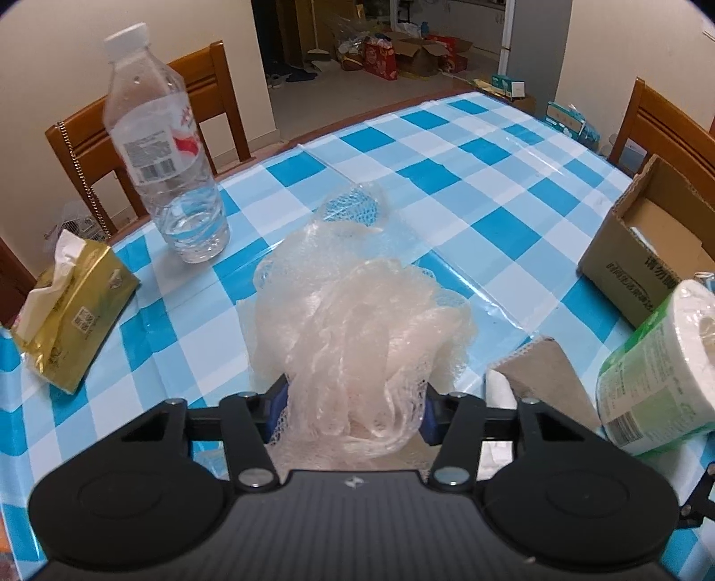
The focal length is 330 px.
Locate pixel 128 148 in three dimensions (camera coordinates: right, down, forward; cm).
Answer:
(-15.9, -10.7, 17.8)

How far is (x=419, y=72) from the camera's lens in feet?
8.160

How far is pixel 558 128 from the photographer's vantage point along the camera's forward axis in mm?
1262

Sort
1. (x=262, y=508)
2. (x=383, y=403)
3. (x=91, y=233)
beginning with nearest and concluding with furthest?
(x=262, y=508) → (x=383, y=403) → (x=91, y=233)

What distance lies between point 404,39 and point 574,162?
3.012 meters

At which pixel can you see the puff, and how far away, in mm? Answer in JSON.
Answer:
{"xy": [357, 321], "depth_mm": 136}

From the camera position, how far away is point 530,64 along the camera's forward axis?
147.9 cm

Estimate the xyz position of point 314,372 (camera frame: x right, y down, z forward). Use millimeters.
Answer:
(-16, 29, 129)

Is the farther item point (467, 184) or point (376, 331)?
point (467, 184)

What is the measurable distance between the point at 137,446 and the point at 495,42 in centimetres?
435.9

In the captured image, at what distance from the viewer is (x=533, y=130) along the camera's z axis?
1.410ft

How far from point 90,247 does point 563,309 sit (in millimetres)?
433

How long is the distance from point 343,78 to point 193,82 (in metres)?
2.640

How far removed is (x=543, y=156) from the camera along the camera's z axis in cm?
38.4

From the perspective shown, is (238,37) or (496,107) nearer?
(496,107)

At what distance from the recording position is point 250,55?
1.390 m

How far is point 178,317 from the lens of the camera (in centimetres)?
26.0

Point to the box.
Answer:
[644,250]

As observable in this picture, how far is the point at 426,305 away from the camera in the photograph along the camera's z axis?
144 mm
